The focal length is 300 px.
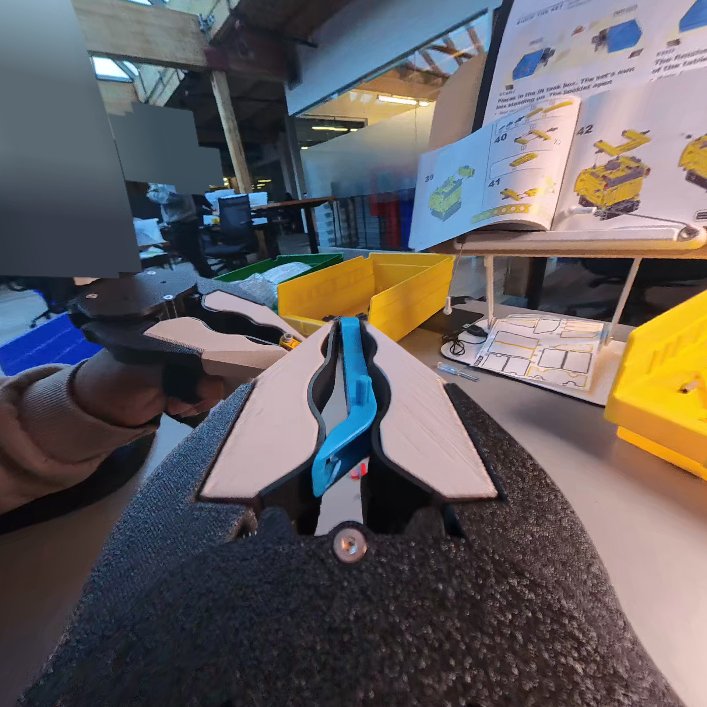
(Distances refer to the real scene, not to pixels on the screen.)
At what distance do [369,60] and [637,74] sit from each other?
517.8 cm

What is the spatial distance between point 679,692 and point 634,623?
25mm

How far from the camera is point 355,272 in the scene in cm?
66.6

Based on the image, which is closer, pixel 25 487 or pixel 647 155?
pixel 25 487

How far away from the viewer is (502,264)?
3.28 m

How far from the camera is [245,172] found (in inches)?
193.24

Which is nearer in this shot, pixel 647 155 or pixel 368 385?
pixel 368 385

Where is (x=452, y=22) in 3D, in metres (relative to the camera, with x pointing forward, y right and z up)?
(3.154, 1.047, 3.522)

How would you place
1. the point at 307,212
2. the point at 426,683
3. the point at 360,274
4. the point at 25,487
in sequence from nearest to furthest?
the point at 426,683, the point at 25,487, the point at 360,274, the point at 307,212

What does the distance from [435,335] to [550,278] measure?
3017 millimetres

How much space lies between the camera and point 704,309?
28.8 centimetres

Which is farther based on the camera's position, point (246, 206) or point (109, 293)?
point (246, 206)

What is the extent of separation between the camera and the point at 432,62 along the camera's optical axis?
3.73m

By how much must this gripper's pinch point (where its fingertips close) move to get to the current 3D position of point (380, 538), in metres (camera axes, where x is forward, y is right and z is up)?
(-0.100, 0.005, -0.047)

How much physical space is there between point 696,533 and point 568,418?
117 millimetres

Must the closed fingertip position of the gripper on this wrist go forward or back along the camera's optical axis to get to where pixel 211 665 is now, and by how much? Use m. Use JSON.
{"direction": "back", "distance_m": 0.113}

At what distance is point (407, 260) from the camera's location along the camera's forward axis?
64.2 cm

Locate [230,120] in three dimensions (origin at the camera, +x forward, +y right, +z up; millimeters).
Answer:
(4672, -1940, 3663)

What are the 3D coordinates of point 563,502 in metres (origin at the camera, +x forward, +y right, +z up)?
(0.062, 0.044, -0.031)

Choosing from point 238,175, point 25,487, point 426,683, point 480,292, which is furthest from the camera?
point 238,175

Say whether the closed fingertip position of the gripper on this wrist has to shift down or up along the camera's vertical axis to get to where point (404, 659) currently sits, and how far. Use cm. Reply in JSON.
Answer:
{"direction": "down", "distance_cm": 5.6}

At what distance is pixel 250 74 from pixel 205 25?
756mm

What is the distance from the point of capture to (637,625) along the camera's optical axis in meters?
0.16

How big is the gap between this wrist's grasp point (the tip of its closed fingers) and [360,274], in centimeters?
55.3

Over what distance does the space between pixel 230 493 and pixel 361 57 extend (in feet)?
18.51

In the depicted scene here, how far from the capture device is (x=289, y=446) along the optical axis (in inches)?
2.91

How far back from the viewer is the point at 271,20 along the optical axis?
4.16m
